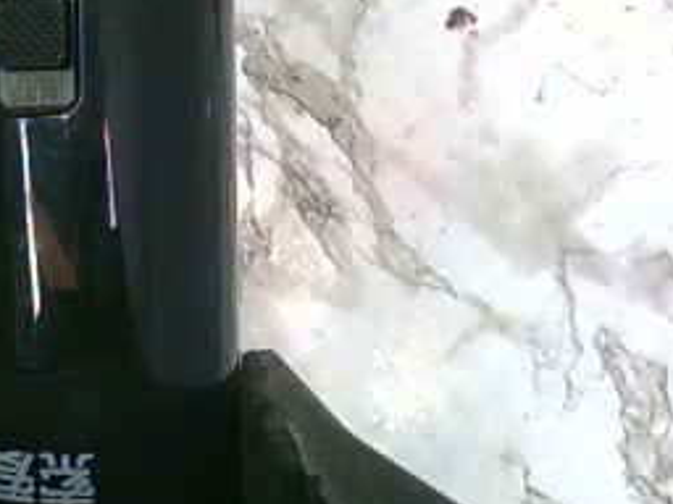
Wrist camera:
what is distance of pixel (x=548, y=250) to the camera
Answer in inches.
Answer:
Approximately 14.9 in.
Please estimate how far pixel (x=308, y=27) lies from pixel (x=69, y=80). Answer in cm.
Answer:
Approximately 26.2 cm.
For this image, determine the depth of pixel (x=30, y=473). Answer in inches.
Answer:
Approximately 4.3 in.
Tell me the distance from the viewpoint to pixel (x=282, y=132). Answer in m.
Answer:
Approximately 0.371 m.
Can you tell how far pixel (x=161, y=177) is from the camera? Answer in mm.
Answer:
Approximately 111 mm.
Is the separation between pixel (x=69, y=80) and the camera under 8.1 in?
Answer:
Yes.
